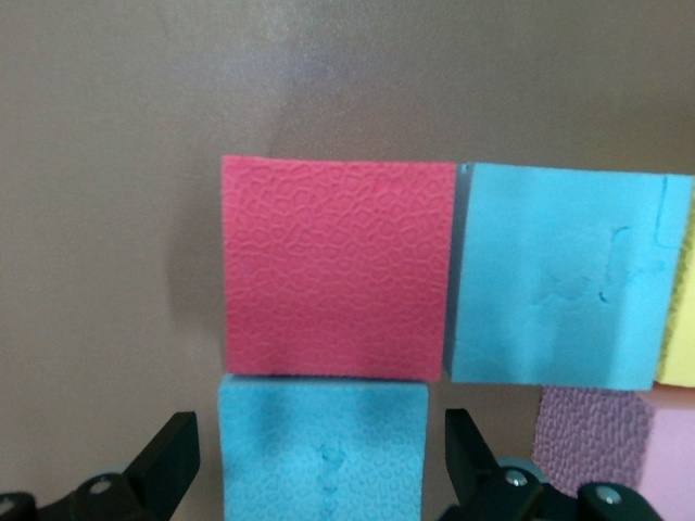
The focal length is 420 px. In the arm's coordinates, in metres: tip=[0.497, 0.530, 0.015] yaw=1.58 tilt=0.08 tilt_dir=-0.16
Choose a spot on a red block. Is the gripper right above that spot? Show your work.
Red block: at (337, 246)
Spot straight below the gripper: (322, 415)
Offset right in the image: about 0.009 m
Offset up in the image: about 0.073 m
Image right, in the arm's axes = (cos(yaw), sin(yaw)) = (cos(1.58), sin(1.58)) = (-0.009, 1.000)
Image up, in the arm's axes = (-sin(yaw), cos(yaw)) = (-1.000, -0.009)
Move = offset right * image right + offset up * image up = 0.009 * (-0.009, 1.000) + 0.073 * (-1.000, -0.009) = (-0.073, 0.008) m
New position = tip + move = (0.497, 0.530) + (-0.073, 0.008) = (0.424, 0.538) m
Length of the move = sqrt((-0.073)^2 + 0.008^2) = 0.073 m
Lined up (within 0.02 m)? 0.073 >= 0.02, so no
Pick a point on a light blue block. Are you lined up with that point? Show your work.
Light blue block: at (566, 254)
Spot straight below the gripper: (322, 415)
Offset right in the image: about 0.069 m
Offset up in the image: about 0.070 m
Image right, in the arm's axes = (cos(yaw), sin(yaw)) = (cos(1.58), sin(1.58)) = (-0.009, 1.000)
Image up, in the arm's axes = (-sin(yaw), cos(yaw)) = (-1.000, -0.009)
Move = offset right * image right + offset up * image up = 0.069 * (-0.009, 1.000) + 0.070 * (-1.000, -0.009) = (-0.071, 0.068) m
New position = tip + move = (0.497, 0.530) + (-0.071, 0.068) = (0.426, 0.598) m
Length of the move = sqrt((-0.071)^2 + 0.068^2) = 0.098 m
Lined up (within 0.02 m)? 0.098 >= 0.02, so no
